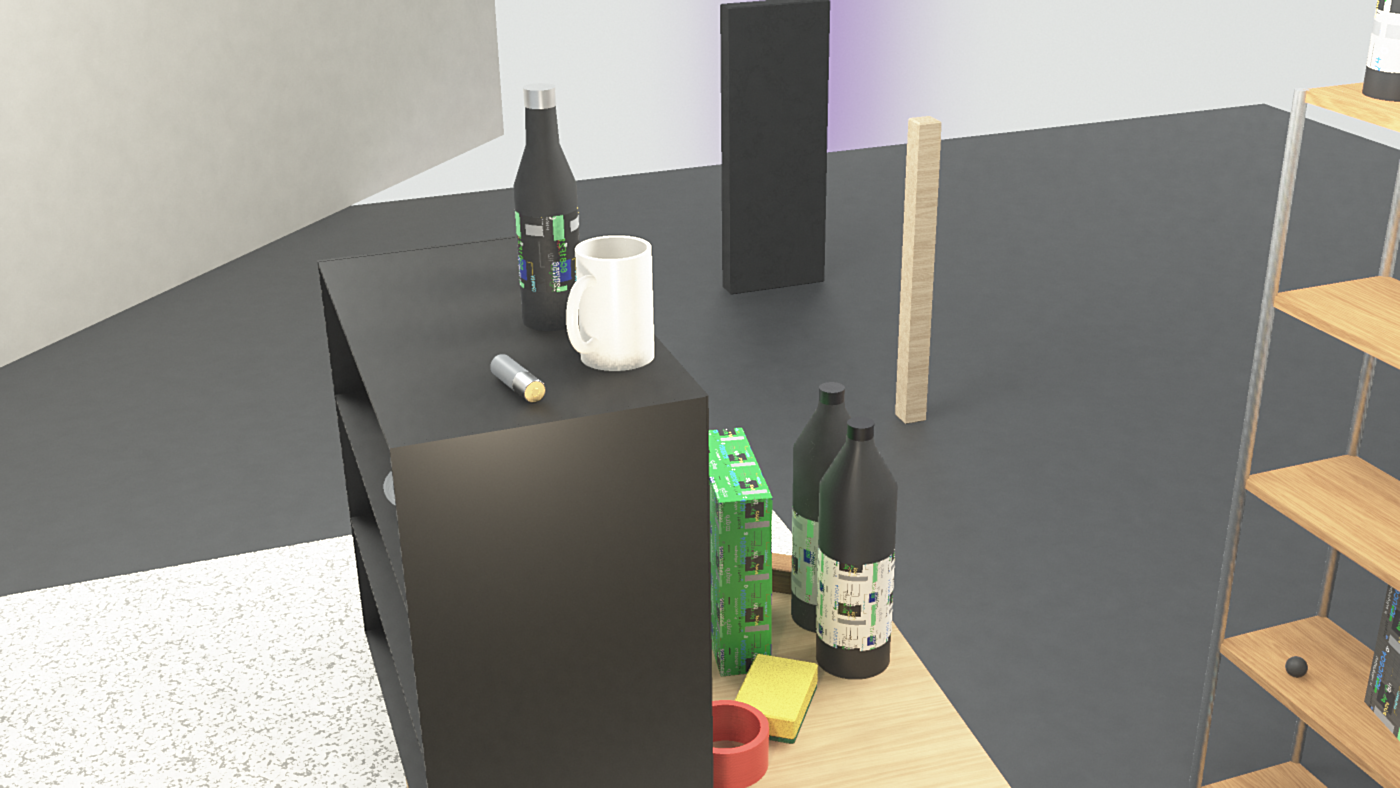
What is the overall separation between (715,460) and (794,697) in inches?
11.28

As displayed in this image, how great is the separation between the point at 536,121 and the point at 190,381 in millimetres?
3340

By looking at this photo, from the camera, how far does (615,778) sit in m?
1.45

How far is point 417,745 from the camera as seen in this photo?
1.64 meters

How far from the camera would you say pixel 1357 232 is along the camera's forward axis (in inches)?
217.04

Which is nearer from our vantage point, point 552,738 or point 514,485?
point 514,485

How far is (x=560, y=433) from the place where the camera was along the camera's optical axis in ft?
4.19

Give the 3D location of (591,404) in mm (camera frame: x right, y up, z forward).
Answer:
(-94, -9, 1303)

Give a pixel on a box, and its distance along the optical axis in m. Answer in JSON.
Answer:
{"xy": [739, 553], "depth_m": 1.694}

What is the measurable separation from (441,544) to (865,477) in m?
0.55

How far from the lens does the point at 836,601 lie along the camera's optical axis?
5.627ft

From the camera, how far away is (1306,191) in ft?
19.61

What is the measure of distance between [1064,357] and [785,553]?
2.69m

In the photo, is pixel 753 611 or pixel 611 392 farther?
pixel 753 611

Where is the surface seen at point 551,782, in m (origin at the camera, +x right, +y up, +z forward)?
(-0.140, -0.367, 1.420)

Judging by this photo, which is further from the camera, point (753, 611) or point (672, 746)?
point (753, 611)

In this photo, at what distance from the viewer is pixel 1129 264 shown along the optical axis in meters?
5.24

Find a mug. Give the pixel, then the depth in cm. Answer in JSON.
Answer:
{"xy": [612, 303], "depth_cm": 134.0}

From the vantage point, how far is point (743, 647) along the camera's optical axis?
1.75m
